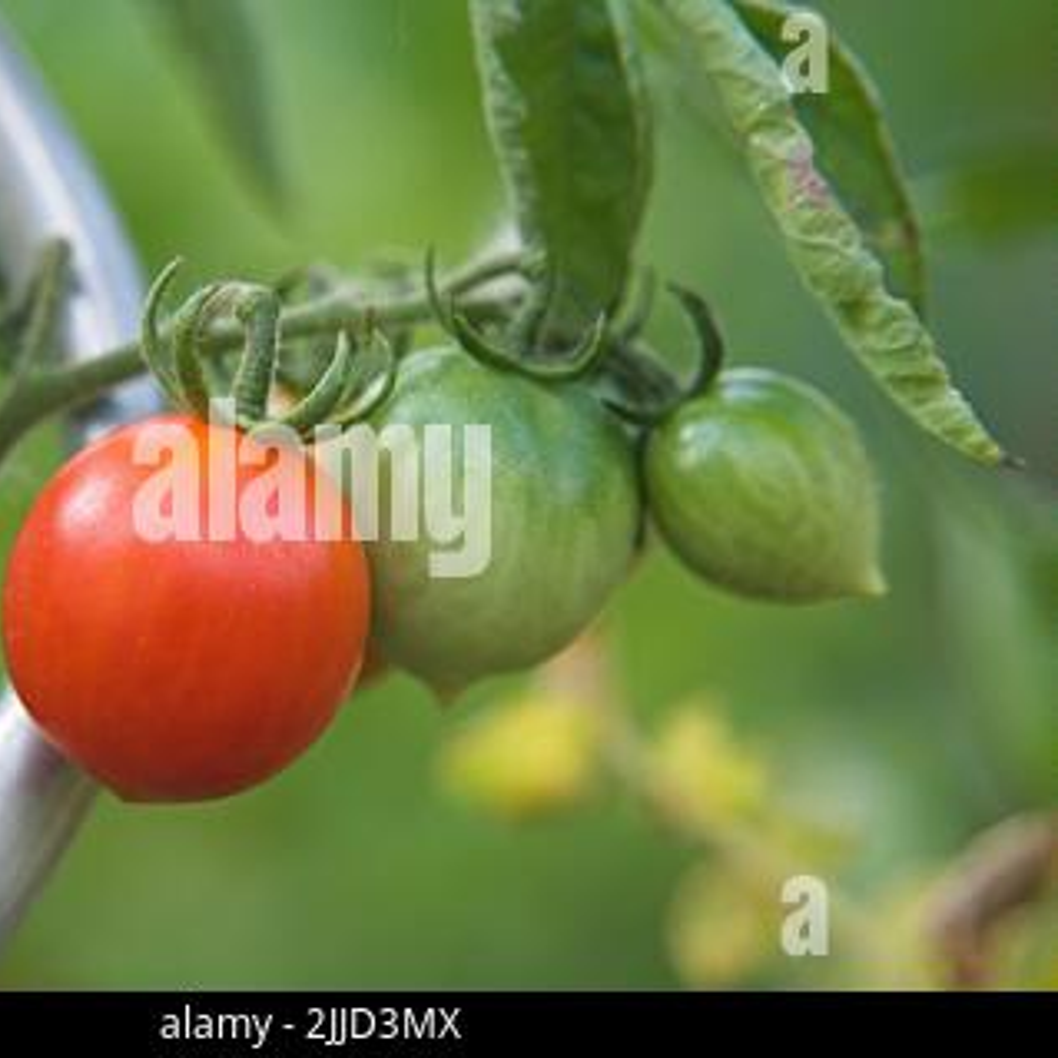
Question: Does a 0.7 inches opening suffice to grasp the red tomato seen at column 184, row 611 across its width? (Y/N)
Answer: N

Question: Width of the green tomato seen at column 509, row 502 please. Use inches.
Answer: 1.1 inches

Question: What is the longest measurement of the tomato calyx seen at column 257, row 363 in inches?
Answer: 0.9 inches

